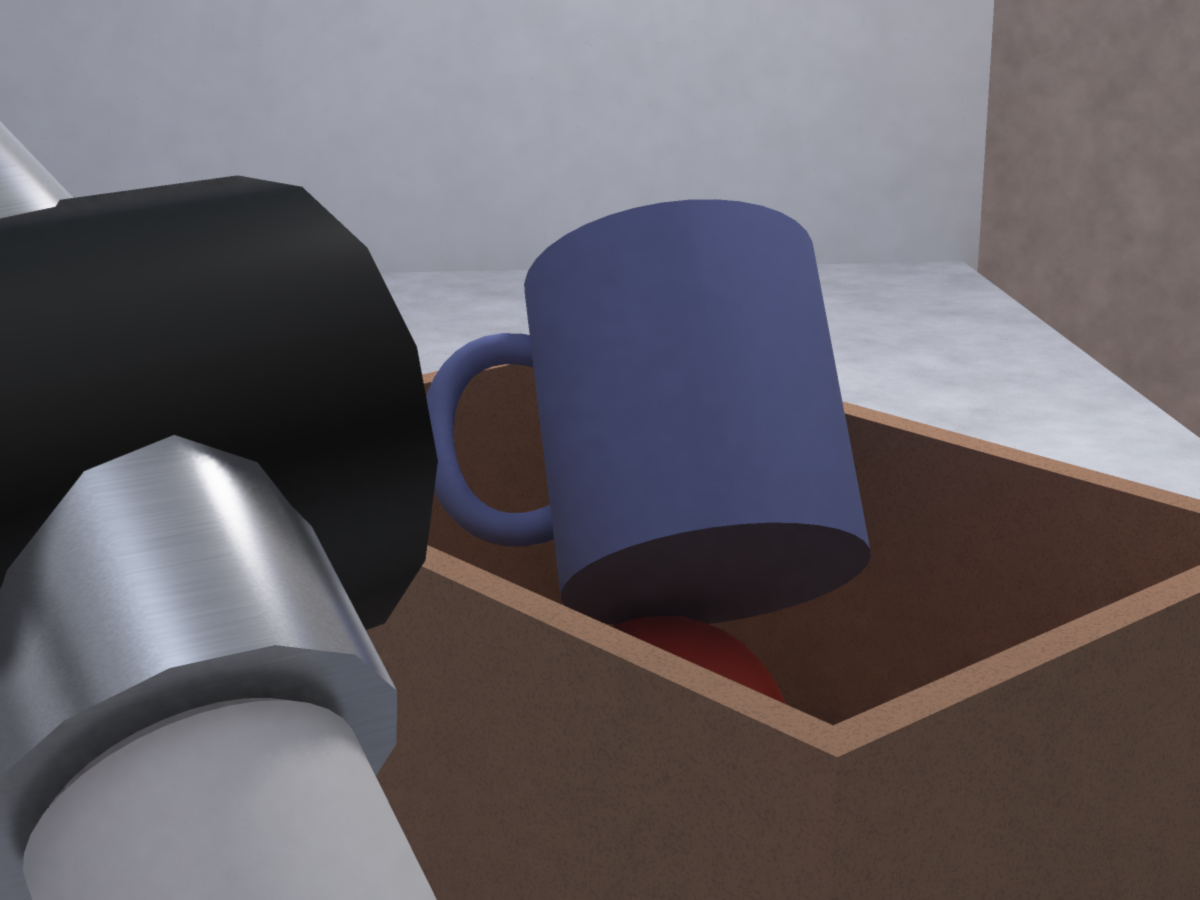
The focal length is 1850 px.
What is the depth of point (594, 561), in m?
0.510
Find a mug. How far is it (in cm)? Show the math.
Location: (676, 417)
Edges: (596, 220), (669, 615)
Apparent span = √((669 − 596)² + (615 − 220)²) = 402 px
True span ≈ 12.1 cm
Distance from the camera = focal length × true span / apparent span = 1850 × 12.1 / 402 = 55.7 cm
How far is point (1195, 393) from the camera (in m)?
2.860
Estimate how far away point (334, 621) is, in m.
0.274
